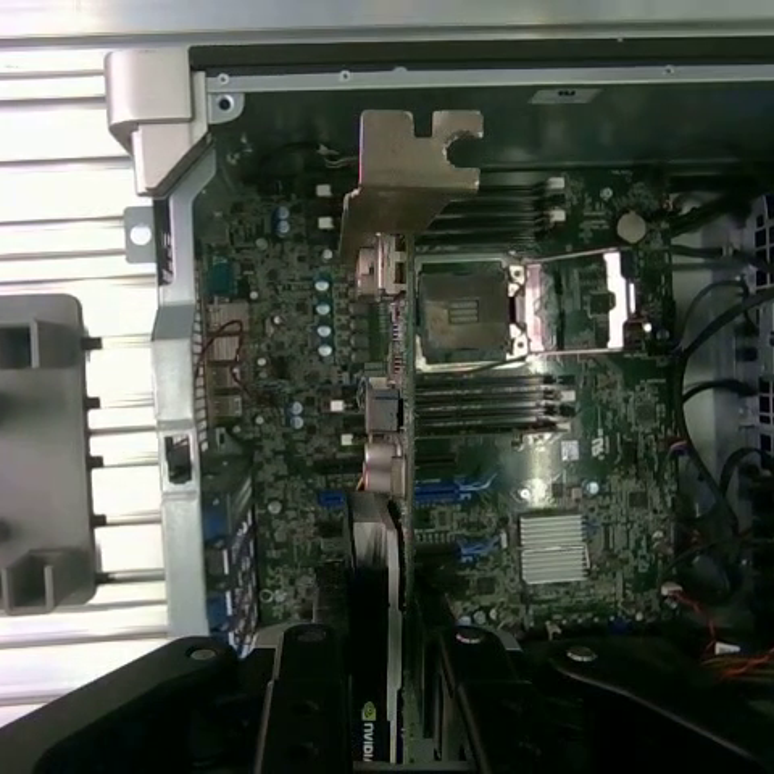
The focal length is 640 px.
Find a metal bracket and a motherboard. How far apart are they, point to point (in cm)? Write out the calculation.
Metal bracket: pixel (155, 97), depth ~ 25.6 cm
Motherboard: pixel (539, 410), depth ~ 41.7 cm
Gap across the image ~ 24.2 cm
Depth gap = 41.7 - 25.6 = 16.1 cm
Total distance = sqrt(gap across the image**2 + depth gap**2) = sqrt(24.2**2 + 16.1**2) = 29.1 cm
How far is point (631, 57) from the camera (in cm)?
26.5
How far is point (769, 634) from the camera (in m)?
0.376
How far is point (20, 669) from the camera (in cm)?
43.1
